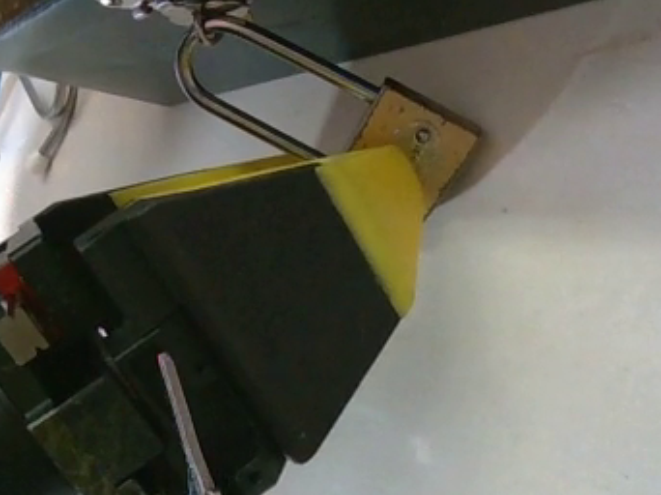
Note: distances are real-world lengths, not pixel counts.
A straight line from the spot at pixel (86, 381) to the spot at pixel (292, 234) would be 5cm long.
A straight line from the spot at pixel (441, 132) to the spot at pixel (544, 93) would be 2cm long.
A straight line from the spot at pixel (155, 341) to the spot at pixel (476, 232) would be 9cm long.
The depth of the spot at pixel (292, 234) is 14cm.
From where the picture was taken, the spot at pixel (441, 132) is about 18cm away.
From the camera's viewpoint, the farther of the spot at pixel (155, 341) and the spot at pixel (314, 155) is the spot at pixel (314, 155).
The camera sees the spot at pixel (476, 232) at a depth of 19cm.
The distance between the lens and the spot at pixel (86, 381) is 13cm.
